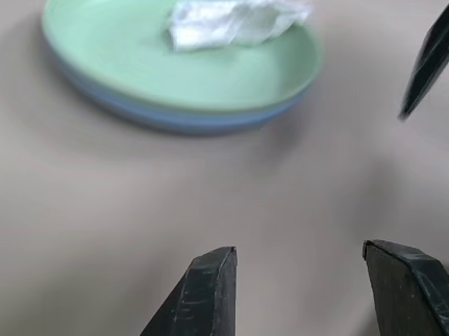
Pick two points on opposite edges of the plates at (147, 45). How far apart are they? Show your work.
Physical size ≈ 18.5 cm
Opposite edges: (41, 27), (315, 75)
Apparent size = √((315 - 41)² + (75 - 27)²) = 278 px
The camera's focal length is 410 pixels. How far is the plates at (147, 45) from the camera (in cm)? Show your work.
Distance = focal length · physical size / apparent size = 410 · 18.5 / 278 = 27.3 cm
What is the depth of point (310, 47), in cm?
31.5
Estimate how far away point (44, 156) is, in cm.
24.3
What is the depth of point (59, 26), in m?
0.280
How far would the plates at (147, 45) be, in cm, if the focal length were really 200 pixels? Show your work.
Distance = focal length · physical size / apparent size = 200 · 18.5 / 278 = 13.3 cm
